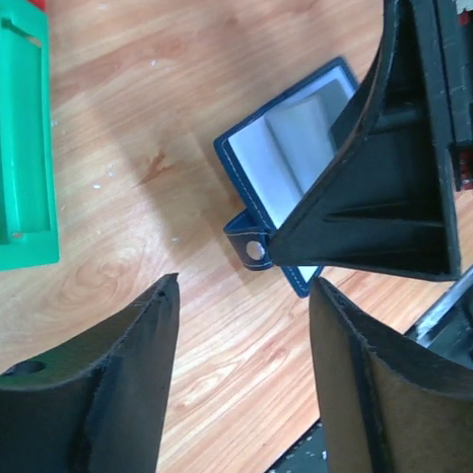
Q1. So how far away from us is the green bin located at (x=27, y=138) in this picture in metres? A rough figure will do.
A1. 0.20

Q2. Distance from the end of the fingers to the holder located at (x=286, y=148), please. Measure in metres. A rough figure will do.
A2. 0.14

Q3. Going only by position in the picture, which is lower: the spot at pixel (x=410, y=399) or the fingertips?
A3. The spot at pixel (x=410, y=399).

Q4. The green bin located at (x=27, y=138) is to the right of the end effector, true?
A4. No.

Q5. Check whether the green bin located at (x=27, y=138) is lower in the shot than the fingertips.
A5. No.

